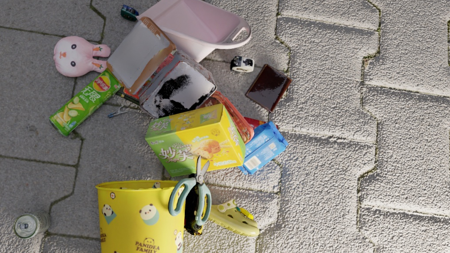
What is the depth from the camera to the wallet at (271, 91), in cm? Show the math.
Edge pixels: (279, 71), (257, 104)
Real size across the line of sight ≈ 11.8 cm
Apparent size = √((279 - 257)² + (104 - 71)²) = 40 px
Focal length ≈ 410 px
Depth = focal length · real size / apparent size = 410 · 11.8 / 40 = 121.0 cm
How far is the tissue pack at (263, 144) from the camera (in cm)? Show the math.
Edge pixels: (238, 167), (281, 134)
Real size across the line of sight ≈ 15.0 cm
Apparent size = √((281 - 238)² + (167 - 134)²) = 54 px
Depth = focal length · real size / apparent size = 410 · 15.0 / 54 = 113.9 cm
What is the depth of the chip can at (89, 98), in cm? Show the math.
Edge pixels: (55, 128), (115, 77)
Real size across the line of sight ≈ 21.5 cm
Apparent size = √((115 - 55)² + (128 - 77)²) = 79 px
Depth = focal length · real size / apparent size = 410 · 21.5 / 79 = 111.6 cm
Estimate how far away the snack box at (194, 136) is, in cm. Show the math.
Edge pixels: (154, 152), (239, 132)
Real size across the line of sight ≈ 22.0 cm
Apparent size = √((239 - 154)² + (152 - 132)²) = 87 px
Depth = focal length · real size / apparent size = 410 · 22.0 / 87 = 103.7 cm
